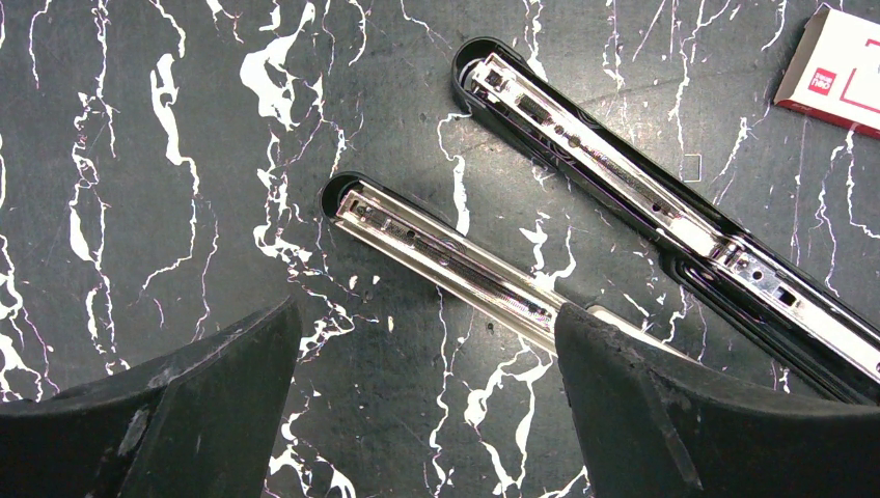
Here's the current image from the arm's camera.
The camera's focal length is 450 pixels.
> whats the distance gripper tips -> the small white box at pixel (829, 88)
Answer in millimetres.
202
